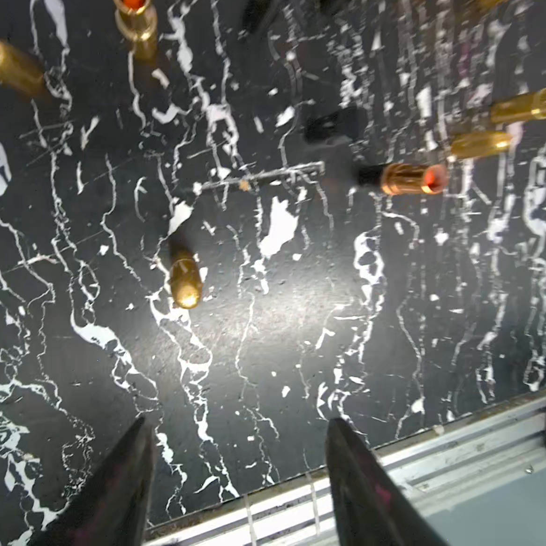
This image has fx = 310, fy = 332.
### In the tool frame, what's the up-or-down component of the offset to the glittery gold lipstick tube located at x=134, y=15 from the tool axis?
Around 11.6 cm up, I think.

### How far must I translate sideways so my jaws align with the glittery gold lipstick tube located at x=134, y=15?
It comes to 5.0 cm left.

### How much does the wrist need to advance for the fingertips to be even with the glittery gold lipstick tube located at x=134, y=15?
11.1 cm.

